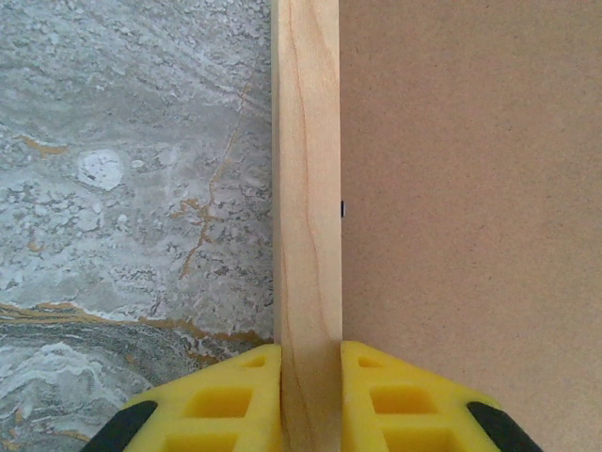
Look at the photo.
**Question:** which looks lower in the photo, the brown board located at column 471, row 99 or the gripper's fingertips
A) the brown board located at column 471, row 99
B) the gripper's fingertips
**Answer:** B

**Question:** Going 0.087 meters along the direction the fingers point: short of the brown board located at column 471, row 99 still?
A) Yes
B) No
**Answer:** B

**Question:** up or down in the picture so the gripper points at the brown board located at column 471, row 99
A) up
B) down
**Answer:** A

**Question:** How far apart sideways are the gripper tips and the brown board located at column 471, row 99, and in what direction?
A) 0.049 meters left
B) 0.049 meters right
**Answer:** B

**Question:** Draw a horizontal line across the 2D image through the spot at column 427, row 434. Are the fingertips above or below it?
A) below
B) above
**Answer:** B

